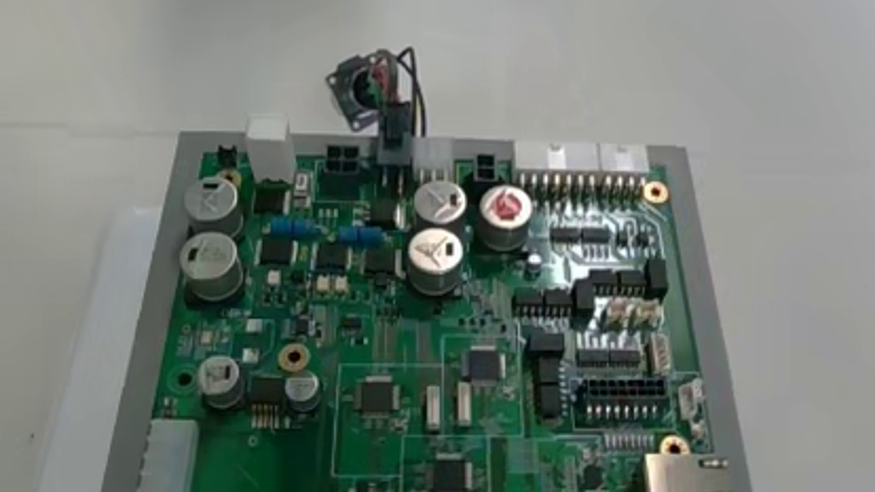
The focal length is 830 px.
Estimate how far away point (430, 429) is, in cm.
25.3
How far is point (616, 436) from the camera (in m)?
0.259
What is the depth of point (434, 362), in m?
0.267
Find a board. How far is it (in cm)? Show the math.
Position in the image: (559, 408)
Edges: (165, 346), (695, 356)
Size in pixels = sqrt((695 - 165)^2 + (356 - 346)^2) = 530 px
True size ≈ 17.1 cm
Distance from the camera = focal length * true size / size in pixels = 830 * 17.1 / 530 = 26.8 cm
